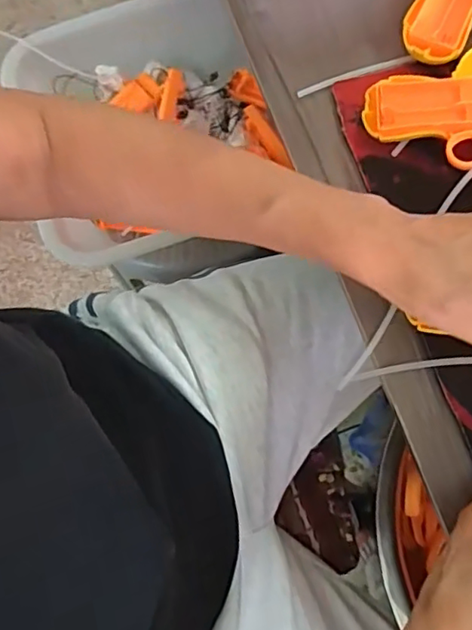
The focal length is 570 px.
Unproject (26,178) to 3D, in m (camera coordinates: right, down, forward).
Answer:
(-0.102, -0.069, 0.306)

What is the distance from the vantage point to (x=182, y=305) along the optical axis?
47.6 centimetres

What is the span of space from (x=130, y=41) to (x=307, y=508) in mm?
572

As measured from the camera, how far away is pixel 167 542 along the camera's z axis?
0.318m

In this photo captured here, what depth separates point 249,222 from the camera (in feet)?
0.960

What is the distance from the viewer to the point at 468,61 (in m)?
0.341

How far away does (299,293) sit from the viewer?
0.458 meters

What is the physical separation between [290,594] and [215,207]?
318mm

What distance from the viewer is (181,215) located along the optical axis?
312mm

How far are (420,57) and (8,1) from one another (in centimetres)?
126.9

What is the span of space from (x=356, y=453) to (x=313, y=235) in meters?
0.769

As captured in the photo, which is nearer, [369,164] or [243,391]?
[369,164]

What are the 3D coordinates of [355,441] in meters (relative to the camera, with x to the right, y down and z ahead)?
(0.213, 0.219, 0.976)

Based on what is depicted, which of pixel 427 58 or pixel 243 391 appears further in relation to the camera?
pixel 243 391

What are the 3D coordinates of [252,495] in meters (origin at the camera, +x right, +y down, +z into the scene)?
(0.016, 0.133, 0.429)

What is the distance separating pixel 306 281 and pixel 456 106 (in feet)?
0.605

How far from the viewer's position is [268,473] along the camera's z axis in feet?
1.460

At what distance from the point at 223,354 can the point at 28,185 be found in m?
0.189

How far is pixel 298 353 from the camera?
0.456 m

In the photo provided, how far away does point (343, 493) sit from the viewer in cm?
52.8
